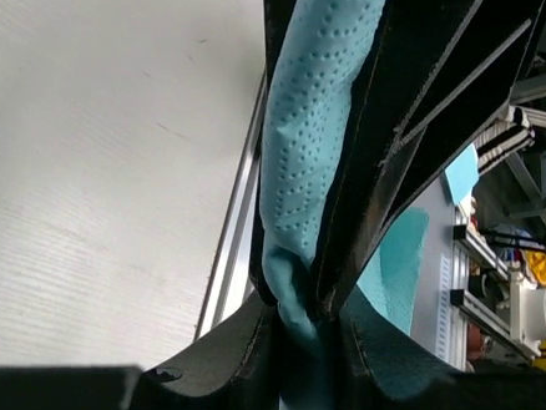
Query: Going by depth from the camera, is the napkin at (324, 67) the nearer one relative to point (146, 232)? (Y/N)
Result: Y
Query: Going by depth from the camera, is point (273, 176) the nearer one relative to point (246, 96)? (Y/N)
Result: Y
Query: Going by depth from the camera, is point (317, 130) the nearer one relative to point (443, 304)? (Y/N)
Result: Y
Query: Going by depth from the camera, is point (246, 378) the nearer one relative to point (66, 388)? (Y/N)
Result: N
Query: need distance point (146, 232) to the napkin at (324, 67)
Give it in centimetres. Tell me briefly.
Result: The estimated distance from the napkin at (324, 67) to point (146, 232) is 35.2 cm.
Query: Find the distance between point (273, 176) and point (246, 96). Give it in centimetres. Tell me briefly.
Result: As the crow flies, point (273, 176) to point (246, 96) is 45.1 cm.
